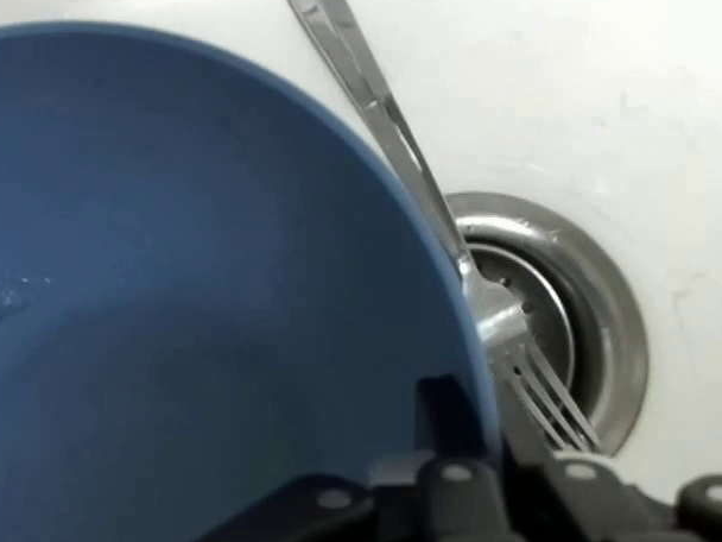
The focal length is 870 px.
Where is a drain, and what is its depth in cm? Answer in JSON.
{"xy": [536, 250], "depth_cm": 31.9}
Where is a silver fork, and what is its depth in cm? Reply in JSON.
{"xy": [520, 366], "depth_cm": 30.9}
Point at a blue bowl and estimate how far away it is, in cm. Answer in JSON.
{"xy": [50, 303], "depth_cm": 19.4}
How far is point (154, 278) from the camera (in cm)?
19.4
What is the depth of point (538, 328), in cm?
31.4
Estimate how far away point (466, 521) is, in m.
0.113
